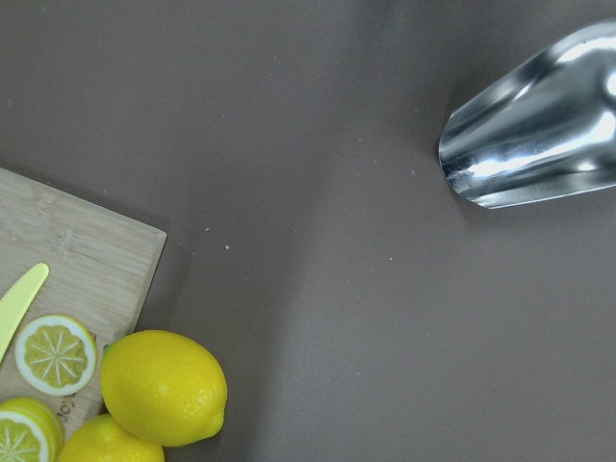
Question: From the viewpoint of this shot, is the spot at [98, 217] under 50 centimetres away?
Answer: yes

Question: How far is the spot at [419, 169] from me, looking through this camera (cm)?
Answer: 31.2 centimetres

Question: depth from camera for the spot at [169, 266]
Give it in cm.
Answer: 32.7 centimetres

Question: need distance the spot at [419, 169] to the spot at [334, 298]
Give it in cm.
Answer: 11.0 centimetres

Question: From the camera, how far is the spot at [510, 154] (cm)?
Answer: 29.6 centimetres

